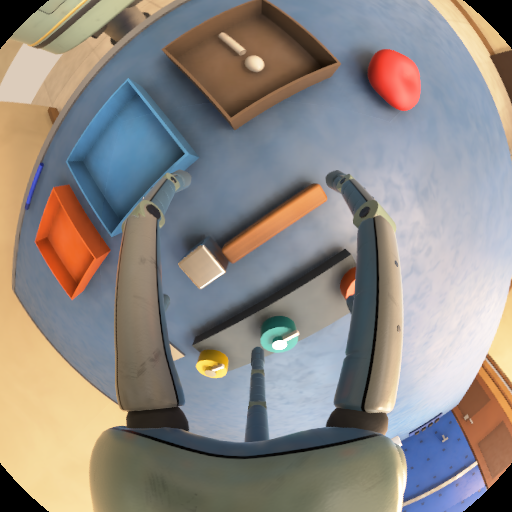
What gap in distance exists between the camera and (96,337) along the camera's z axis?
32.2 centimetres

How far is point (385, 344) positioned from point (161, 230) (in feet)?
0.829

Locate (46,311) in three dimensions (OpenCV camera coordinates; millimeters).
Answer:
(-586, 155, 315)

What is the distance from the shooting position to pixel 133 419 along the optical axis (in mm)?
25

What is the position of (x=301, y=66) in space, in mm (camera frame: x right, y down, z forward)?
(53, -220, 151)

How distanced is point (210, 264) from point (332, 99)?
0.239 meters

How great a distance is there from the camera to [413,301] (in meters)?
0.268

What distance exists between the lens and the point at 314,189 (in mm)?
190

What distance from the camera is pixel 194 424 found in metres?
0.463

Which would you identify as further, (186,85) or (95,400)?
(95,400)

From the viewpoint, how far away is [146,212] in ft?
0.215

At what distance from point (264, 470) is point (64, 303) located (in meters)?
0.525

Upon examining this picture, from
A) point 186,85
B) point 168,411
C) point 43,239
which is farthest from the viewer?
point 43,239

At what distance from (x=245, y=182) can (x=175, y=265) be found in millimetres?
140

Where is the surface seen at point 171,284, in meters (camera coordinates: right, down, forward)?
(-0.119, 0.040, 0.260)

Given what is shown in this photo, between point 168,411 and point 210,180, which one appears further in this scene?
point 210,180

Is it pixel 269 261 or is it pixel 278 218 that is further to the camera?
pixel 269 261

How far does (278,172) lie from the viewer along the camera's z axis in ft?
0.674

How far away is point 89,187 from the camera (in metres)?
0.189

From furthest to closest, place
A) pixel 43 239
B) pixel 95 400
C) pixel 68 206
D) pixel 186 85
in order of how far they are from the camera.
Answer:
pixel 95 400 > pixel 43 239 > pixel 68 206 > pixel 186 85

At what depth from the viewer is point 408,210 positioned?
21.3 centimetres

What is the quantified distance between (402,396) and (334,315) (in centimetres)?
57.7

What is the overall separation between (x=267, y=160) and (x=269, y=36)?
0.576 ft
